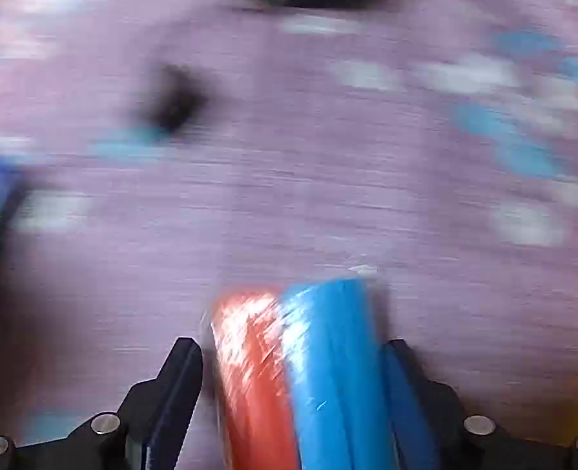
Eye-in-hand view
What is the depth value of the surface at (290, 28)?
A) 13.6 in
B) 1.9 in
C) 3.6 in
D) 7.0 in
D
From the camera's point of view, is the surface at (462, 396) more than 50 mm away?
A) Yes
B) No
A
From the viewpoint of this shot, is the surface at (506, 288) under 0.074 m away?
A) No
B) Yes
A
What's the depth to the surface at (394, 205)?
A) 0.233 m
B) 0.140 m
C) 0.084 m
B
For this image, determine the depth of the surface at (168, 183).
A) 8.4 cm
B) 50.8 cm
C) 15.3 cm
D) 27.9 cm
C
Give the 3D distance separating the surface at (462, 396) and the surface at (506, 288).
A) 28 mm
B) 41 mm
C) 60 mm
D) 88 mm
B
